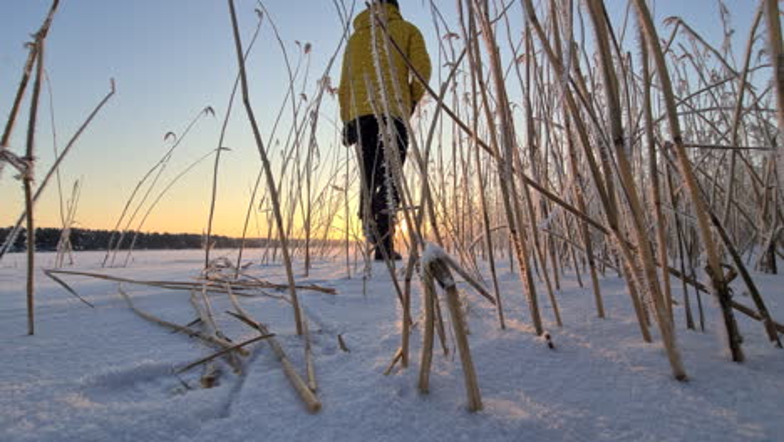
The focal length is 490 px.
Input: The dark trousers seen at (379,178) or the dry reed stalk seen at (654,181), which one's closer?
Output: dry reed stalk
